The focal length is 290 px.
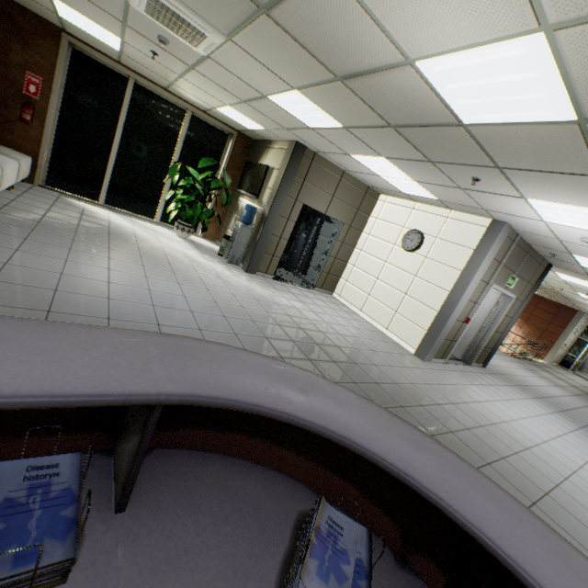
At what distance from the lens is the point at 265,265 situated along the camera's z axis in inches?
301

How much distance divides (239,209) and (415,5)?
23.2 feet

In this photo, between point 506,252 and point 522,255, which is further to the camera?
point 522,255

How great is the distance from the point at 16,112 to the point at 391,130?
25.4 feet

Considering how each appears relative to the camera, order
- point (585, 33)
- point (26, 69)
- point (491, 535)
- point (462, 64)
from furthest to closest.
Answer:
point (26, 69), point (462, 64), point (585, 33), point (491, 535)

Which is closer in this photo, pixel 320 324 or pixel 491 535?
pixel 491 535

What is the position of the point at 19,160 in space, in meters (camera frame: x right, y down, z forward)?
(-5.38, -2.62, 5.77)

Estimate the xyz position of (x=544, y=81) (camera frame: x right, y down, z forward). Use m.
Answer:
(1.76, -1.50, 2.07)

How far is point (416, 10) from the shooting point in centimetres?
196

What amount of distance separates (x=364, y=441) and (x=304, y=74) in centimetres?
400

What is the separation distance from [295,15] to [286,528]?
355cm

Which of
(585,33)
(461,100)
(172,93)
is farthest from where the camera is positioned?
(172,93)

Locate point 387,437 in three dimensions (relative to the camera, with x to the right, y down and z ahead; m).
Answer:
(0.32, 0.49, 1.01)

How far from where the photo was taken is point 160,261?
5531 millimetres

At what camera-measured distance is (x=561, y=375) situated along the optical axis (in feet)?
46.8

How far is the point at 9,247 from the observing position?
3.67 m

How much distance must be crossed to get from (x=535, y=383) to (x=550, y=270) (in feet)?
12.2

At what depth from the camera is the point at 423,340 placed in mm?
6664

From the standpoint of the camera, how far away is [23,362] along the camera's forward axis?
2.24 feet

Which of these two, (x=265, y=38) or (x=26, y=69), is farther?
(x=26, y=69)

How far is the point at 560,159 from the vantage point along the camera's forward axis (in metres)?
2.91

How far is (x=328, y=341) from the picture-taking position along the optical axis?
5262mm

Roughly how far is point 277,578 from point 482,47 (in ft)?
10.2
